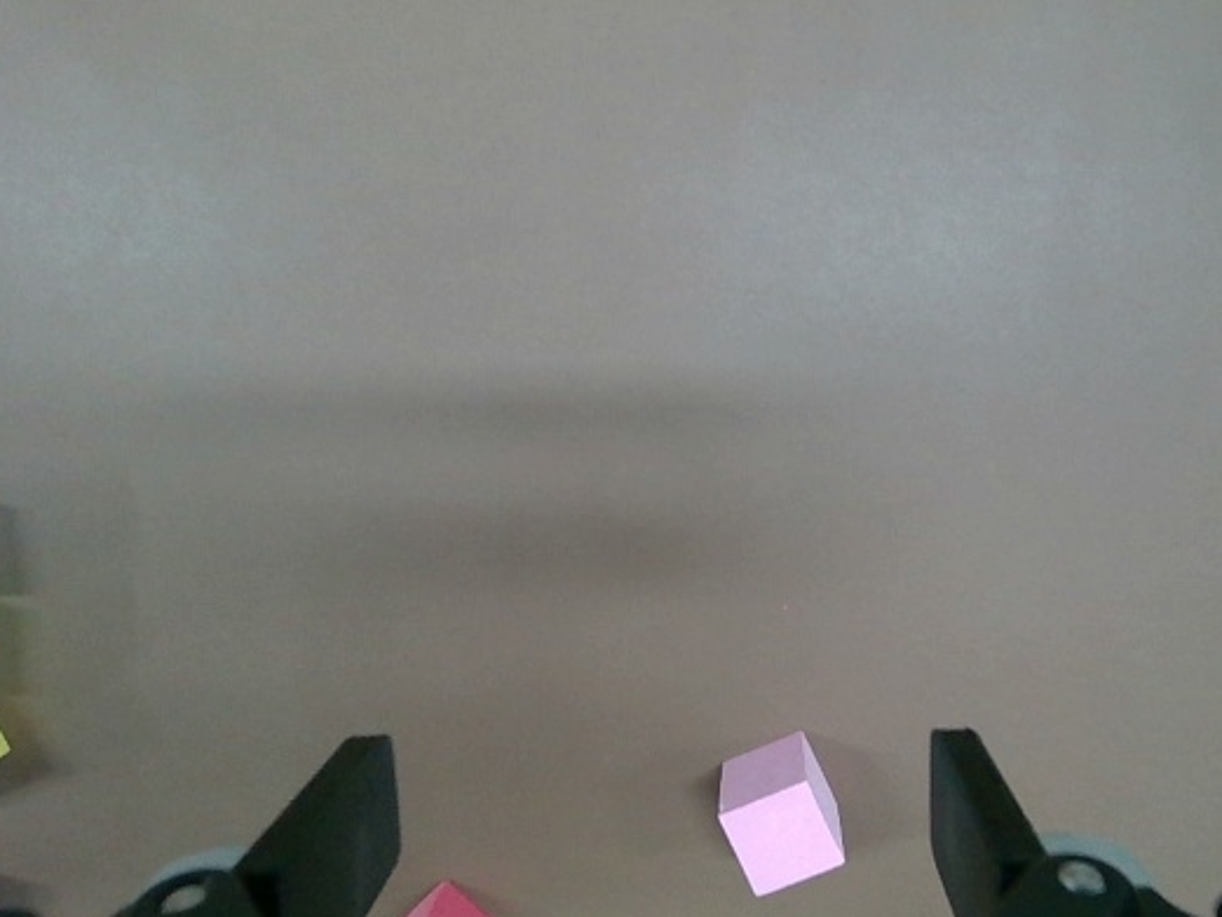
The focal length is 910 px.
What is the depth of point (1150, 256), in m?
0.56
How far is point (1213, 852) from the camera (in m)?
0.61
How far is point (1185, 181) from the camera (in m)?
0.56
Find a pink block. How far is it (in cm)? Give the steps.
Location: (779, 814)
Edge pixels: (752, 750), (805, 878)
Span in the image = √((805 − 752)² + (878 − 750)²) = 139 px
True span ≈ 8.3 cm
Depth = focal length × true span ÷ span in the image = 910 × 8.3 ÷ 139 = 54.3 cm
